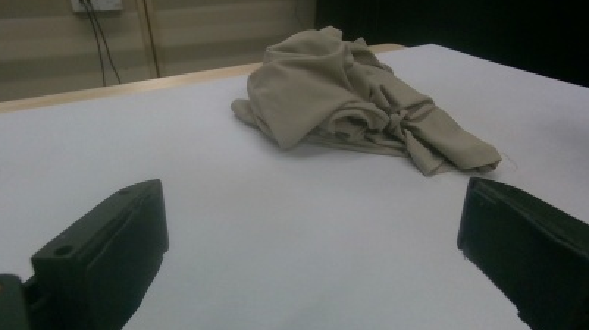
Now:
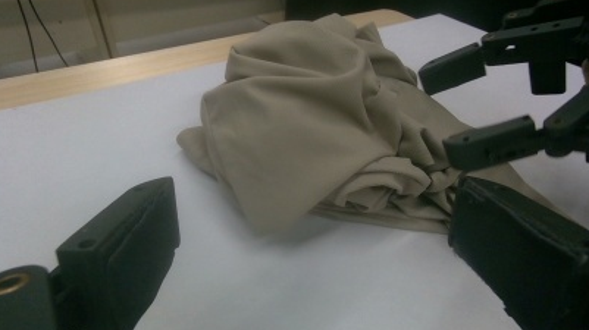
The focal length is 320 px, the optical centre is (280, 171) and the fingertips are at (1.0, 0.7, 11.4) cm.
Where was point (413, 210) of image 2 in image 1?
[380, 140]
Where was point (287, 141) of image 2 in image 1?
[298, 92]
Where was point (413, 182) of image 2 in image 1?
[377, 118]
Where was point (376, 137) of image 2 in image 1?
[355, 94]
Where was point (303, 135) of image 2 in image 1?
[307, 88]
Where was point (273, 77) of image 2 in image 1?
[291, 57]
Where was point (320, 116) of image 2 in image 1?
[318, 79]
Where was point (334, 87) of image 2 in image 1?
[325, 61]
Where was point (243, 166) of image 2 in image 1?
[272, 107]
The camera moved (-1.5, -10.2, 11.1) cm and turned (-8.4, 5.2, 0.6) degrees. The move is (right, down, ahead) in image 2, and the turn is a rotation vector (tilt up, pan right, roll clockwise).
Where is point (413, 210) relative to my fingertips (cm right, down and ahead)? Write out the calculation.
Same point in image 1: (380, 140)
Lens distortion: small
With the camera's turn undone = (380, 140) rotated by (8.4, -5.2, -0.6) degrees = (350, 92)
Disparity in y = 92 - 210 = -118 px
Pixels from centre = 92 - 171 = -79 px
Depth = (focal length × move down - pixels from centre × move ahead) / disparity = (320 × (-10.2) - (-79) × 11.1) / (-118) = (-3264 - (-876.9)) / (-118) = -2387.1 / (-118) = 20.2 cm
Right of the camera = (x - centre x) × depth / focal length = (413 - 280) × 20.2 / 320 = 8.4 cm
Down from the camera = (y - centre y) × depth / focal length = (210 - 171) × 20.2 / 320 = 2.5 cm
From the fingertips = (right, down, depth) - fingertips = (8.4, 2.5, 20.2) - (1.0, 0.7, 11.4) = (7.4, 1.8, 8.8) cm
If I closed now, would that point be between the fingertips? no
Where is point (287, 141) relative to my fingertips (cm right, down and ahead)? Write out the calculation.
Same point in image 1: (298, 92)
Lens distortion: small
With the camera's turn undone = (298, 92) rotated by (8.4, -5.2, -0.6) degrees = (268, 40)
Disparity in y = 40 - 141 = -101 px
Pixels from centre = 40 - 171 = -131 px
Depth = (focal length × move down - pixels from centre × move ahead) / disparity = (320 × (-10.2) - (-131) × 11.1) / (-101) = (-3264 - (-1454.1)) / (-101) = -1809.9 / (-101) = 17.9 cm
Right of the camera = (x - centre x) × depth / focal length = (287 - 280) × 17.9 / 320 = 0.4 cm
Down from the camera = (y - centre y) × depth / focal length = (141 - 171) × 17.9 / 320 = -1.7 cm
From the fingertips = (right, down, depth) - fingertips = (0.4, -1.7, 17.9) - (1.0, 0.7, 11.4) = (-0.6, -2.4, 6.5) cm
If I closed now, would that point be between the fingertips? no
